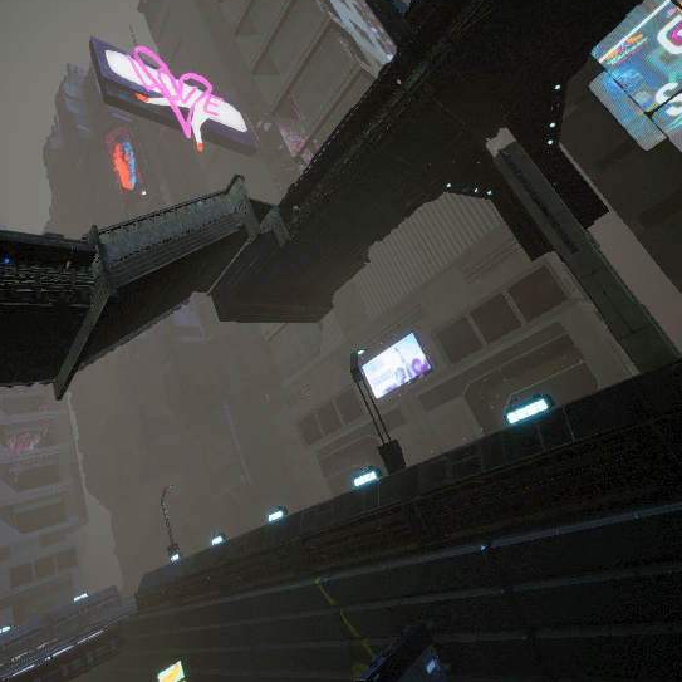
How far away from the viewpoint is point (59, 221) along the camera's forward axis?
73.9 meters

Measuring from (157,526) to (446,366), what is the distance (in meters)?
49.6

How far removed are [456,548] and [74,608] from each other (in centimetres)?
4152

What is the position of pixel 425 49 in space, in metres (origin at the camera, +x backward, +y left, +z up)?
(-11.42, -2.31, 8.13)

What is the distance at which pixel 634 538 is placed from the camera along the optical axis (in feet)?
25.4

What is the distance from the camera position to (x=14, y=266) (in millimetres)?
7842

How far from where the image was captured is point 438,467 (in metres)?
11.4

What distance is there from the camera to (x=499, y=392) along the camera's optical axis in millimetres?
24426

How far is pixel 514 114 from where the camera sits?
12.5 m

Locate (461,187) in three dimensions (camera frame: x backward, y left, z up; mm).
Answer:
(-13857, -4029, 5177)

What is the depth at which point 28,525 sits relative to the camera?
181 feet

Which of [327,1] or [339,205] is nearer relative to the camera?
[339,205]

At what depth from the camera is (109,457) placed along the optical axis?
6594 cm

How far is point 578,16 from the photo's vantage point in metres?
11.4

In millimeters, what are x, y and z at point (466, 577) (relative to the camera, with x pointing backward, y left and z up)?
(-9908, -3024, -5741)

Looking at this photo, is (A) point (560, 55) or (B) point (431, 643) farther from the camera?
(A) point (560, 55)

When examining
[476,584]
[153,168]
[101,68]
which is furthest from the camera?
[153,168]

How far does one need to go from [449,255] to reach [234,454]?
30280mm

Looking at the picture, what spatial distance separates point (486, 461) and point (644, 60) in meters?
16.7

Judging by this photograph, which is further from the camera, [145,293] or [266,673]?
[266,673]

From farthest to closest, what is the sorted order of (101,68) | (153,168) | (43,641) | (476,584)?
(153,168), (43,641), (101,68), (476,584)

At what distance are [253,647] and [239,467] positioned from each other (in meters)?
26.5

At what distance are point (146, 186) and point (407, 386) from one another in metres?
46.3
